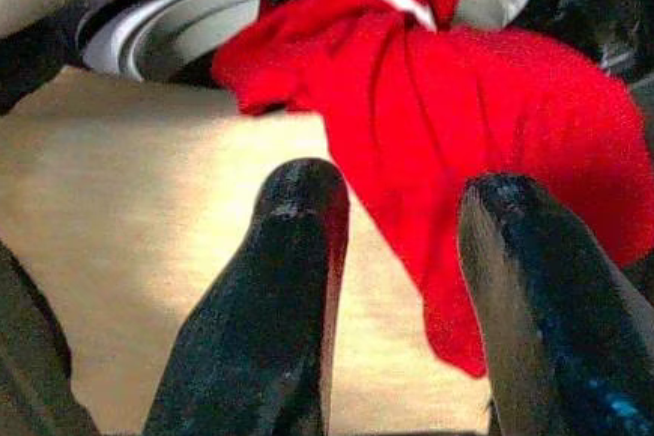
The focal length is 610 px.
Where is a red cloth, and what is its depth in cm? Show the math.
Location: (427, 110)
Edge pixels: (365, 205), (565, 45)
Span in pixels = sqrt((565 - 365)^2 + (205 - 45)^2) = 256 px
Actual span: about 13.9 cm
Distance from the camera = focal length * actual span / span in pixels = 610 * 13.9 / 256 = 33.1 cm
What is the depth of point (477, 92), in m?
0.31
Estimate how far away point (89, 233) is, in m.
0.38
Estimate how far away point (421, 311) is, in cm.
37.0
